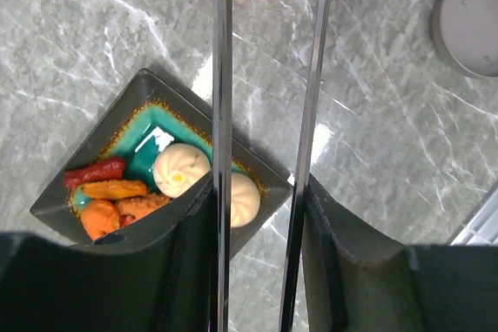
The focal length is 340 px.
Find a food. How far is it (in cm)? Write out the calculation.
Location: (182, 165)
Endpoints: (156, 186), (198, 149)
Apparent size = √((198 - 156)² + (186 - 149)²) = 56 px
True size ≈ 5.7 cm
Distance = focal length · true size / apparent size = 340 · 5.7 / 56 = 34.6 cm
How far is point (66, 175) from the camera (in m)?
0.35
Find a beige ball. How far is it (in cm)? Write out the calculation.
Location: (245, 195)
Endpoints: (245, 175), (245, 225)
Apparent size = 225 - 175 = 50 px
True size ≈ 5.3 cm
Distance = focal length · true size / apparent size = 340 · 5.3 / 50 = 36.0 cm
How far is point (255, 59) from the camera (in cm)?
36.3
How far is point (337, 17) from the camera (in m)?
0.36
